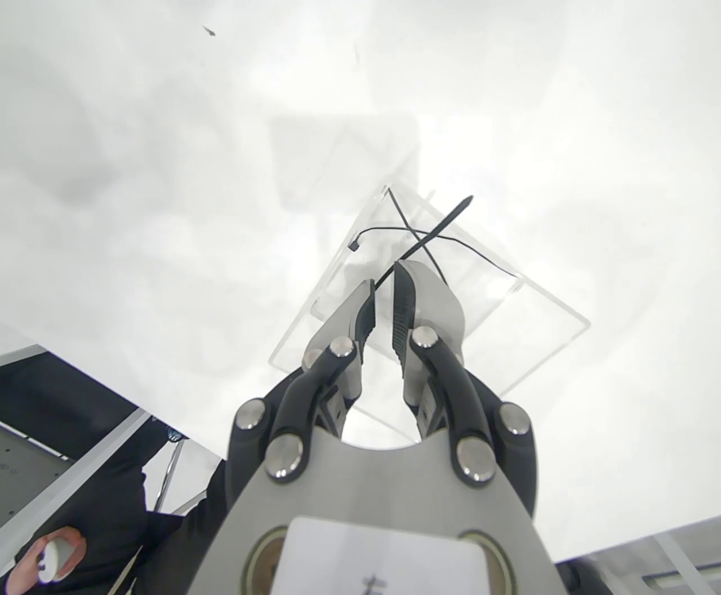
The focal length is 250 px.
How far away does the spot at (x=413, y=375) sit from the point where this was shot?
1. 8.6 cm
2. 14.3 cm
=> 1.
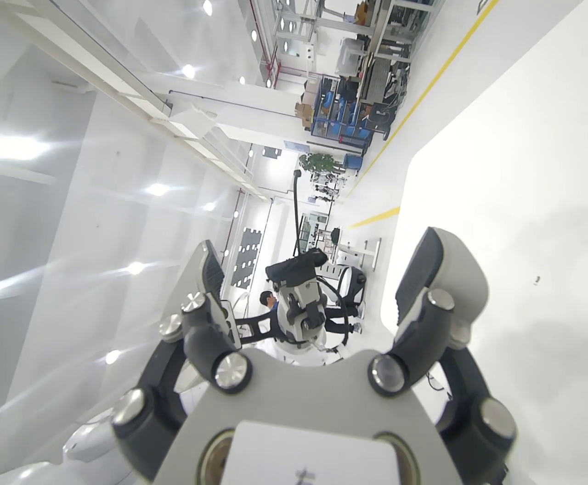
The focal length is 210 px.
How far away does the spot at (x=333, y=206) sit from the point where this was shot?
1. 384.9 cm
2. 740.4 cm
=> 2.
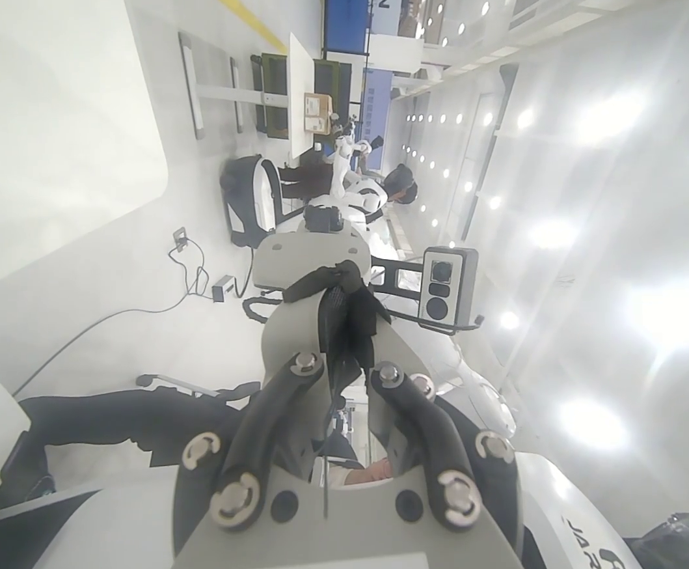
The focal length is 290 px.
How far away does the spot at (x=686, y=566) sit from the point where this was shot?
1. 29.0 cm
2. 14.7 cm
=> 1.
